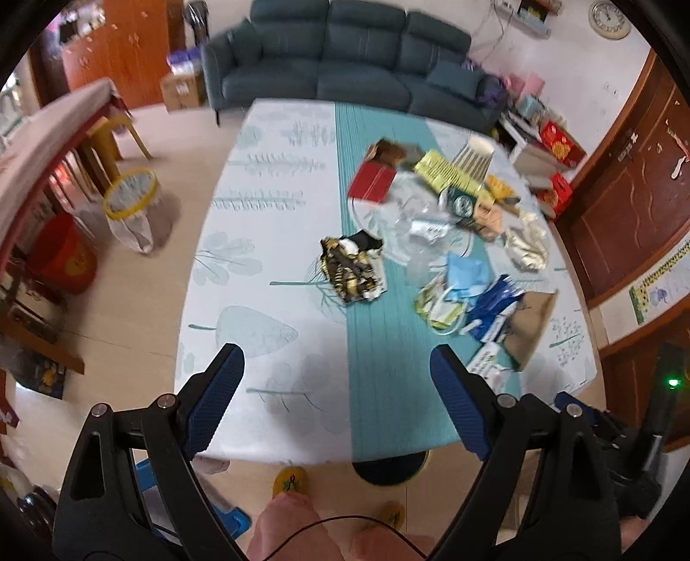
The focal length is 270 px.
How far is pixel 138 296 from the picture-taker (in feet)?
2.832

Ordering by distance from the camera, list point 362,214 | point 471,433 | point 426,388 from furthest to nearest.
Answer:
1. point 362,214
2. point 426,388
3. point 471,433

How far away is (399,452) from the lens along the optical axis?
8.50 inches

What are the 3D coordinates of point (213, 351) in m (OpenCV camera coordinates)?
(-0.127, 0.082, 0.240)

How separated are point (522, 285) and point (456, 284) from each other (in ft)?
0.539

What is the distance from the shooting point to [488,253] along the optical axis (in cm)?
36.7

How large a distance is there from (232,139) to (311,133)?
50.56 inches

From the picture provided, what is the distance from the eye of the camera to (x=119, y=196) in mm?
783

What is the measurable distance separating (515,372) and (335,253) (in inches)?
10.90

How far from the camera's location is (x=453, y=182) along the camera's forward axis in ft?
1.259

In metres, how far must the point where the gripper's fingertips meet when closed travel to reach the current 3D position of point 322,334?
0.143

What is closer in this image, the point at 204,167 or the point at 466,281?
the point at 466,281

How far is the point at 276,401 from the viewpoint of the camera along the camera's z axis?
22.7cm

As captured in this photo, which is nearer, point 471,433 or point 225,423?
point 471,433

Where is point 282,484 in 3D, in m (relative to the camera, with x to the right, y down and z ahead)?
(-0.176, 0.666, 0.619)

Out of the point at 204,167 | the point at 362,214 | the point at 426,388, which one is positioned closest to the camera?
the point at 426,388

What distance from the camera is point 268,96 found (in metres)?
1.307

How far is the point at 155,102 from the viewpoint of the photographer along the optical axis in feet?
5.305

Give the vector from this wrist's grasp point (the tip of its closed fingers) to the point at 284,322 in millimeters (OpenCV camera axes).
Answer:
(-56, 18, 139)

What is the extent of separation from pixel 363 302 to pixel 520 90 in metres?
2.784

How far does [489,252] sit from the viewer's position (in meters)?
0.368

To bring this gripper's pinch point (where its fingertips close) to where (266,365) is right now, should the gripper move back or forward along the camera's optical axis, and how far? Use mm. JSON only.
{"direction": "forward", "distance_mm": 113}

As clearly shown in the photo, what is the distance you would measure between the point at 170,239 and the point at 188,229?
96 mm

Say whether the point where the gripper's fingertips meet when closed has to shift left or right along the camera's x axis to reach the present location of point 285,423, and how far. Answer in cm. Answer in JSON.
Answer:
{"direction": "left", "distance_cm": 5.0}

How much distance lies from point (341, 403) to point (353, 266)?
0.446 ft

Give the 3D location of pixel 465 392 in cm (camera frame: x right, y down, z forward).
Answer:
(4.5, 4.3, 7.9)
